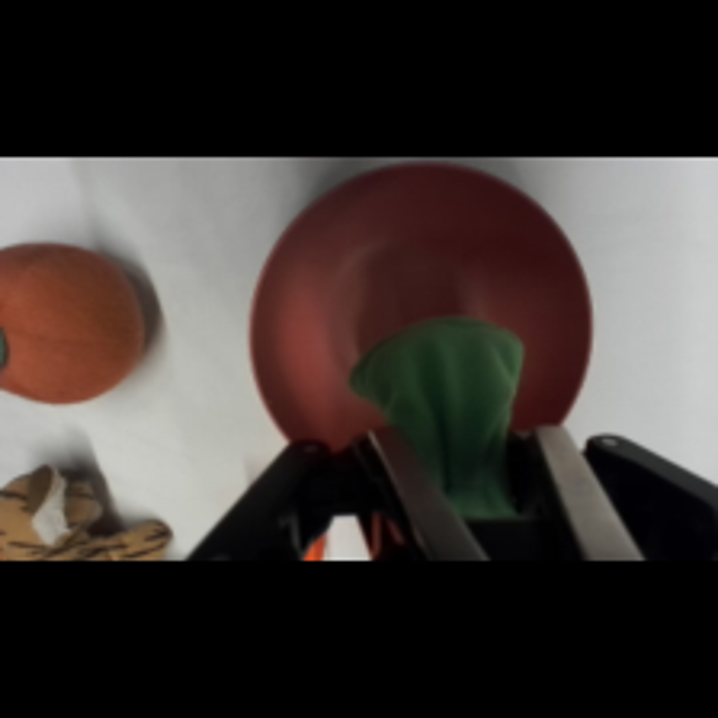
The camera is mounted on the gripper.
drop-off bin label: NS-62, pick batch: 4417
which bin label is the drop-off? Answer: The drop-off bin label is NS-62.
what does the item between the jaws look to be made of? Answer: fabric
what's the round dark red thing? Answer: a bowl
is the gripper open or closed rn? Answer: closed on something
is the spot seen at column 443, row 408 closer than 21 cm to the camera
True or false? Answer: true
